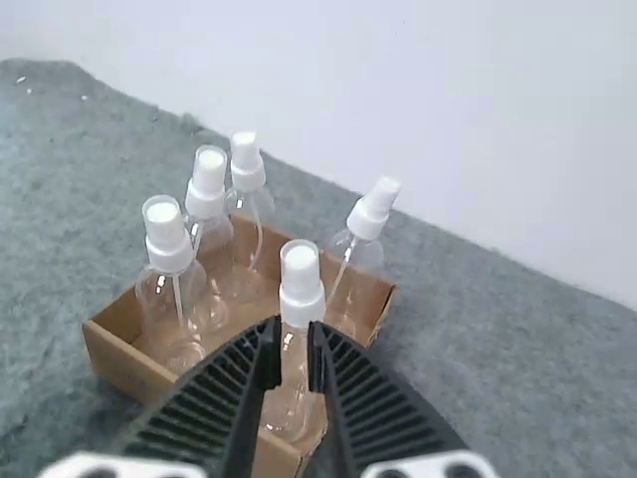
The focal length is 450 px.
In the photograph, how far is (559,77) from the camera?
17.29 inches

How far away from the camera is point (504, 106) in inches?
18.76

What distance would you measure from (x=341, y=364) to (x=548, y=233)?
1.610 feet

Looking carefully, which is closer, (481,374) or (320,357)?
(320,357)

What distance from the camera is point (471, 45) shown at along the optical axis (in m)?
0.458

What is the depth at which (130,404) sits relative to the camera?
1.123ft

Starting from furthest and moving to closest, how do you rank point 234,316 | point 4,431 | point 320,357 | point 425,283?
point 425,283
point 234,316
point 4,431
point 320,357

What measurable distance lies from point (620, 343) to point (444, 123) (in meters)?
0.307

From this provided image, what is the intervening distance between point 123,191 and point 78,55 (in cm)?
34.1

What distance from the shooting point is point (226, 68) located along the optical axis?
0.610 metres

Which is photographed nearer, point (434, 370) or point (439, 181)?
point (434, 370)

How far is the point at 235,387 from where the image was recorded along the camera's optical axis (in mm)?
100

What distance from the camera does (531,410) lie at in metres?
0.397

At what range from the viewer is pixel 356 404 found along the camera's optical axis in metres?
0.094

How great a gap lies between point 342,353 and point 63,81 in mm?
772

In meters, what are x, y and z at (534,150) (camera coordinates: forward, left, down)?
(0.485, -0.223, -0.096)

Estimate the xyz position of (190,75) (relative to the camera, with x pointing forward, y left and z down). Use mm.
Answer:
(640, 195, -235)

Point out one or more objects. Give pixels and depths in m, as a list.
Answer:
- pale wall (448, 90): 0.491 m
